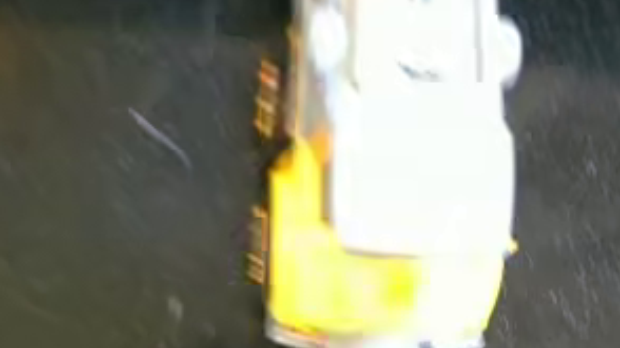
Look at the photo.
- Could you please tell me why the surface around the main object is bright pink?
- The surface around the object is actually dark and greyish, not bright pink.
- Distance between the surface at x=524, y=332 and the truck @ x=391, y=174 please
I need it in mm.
- About 92 mm.
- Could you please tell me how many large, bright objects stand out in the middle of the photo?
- There is one large, bright object.
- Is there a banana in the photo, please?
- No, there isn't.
- What's the distance to the truck @ x=391, y=174 from the camera position in mm?
- About 145 mm.
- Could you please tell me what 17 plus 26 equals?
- 17 plus 26 equals 43.
